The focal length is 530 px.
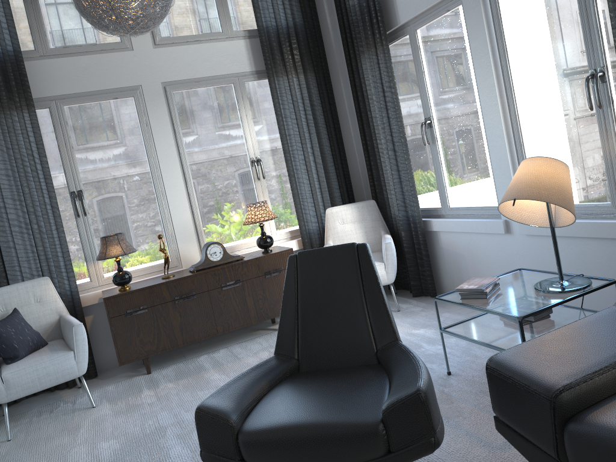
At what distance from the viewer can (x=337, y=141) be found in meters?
4.72

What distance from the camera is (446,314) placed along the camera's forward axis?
3688mm

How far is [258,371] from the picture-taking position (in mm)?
2145

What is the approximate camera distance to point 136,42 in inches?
164

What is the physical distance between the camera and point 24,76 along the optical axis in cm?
374

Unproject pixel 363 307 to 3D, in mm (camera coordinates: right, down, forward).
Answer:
(230, 407, 2224)

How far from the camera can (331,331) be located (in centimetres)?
226

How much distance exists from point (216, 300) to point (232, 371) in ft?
1.99

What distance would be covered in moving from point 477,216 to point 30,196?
3117mm

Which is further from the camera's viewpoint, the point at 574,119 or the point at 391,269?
the point at 391,269

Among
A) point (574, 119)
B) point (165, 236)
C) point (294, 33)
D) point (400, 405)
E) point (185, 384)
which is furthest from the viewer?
point (294, 33)

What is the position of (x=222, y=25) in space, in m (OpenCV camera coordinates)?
(-0.71, -1.52, 4.41)

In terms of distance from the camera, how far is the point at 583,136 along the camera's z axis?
281cm

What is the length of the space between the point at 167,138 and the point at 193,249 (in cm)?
91

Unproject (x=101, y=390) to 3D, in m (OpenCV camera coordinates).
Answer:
(-1.39, 1.22, 3.59)

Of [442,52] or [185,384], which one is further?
[442,52]

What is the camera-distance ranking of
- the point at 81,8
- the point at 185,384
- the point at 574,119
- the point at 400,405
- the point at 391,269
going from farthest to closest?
1. the point at 391,269
2. the point at 185,384
3. the point at 574,119
4. the point at 81,8
5. the point at 400,405

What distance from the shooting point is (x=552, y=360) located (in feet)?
5.56

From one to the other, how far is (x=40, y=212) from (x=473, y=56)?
3.14 metres

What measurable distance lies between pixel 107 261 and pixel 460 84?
2885mm

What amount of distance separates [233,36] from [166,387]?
2.79 meters

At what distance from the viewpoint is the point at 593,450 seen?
1410 mm

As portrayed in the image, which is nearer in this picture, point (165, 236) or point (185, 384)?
point (185, 384)
